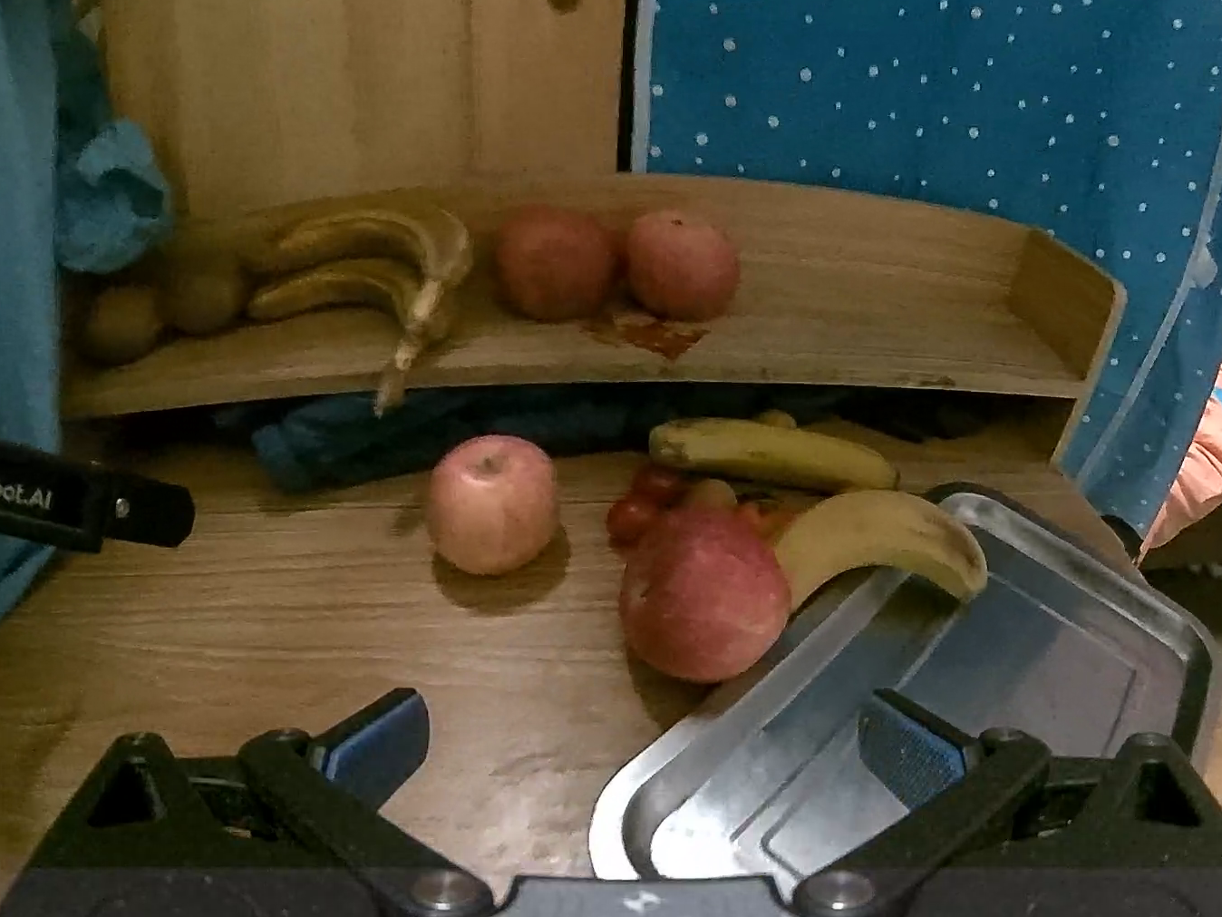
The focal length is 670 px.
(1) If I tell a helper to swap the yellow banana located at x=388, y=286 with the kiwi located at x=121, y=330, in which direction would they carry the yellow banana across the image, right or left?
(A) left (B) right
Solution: (A) left
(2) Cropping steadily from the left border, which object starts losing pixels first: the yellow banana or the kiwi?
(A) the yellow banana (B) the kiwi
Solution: (B) the kiwi
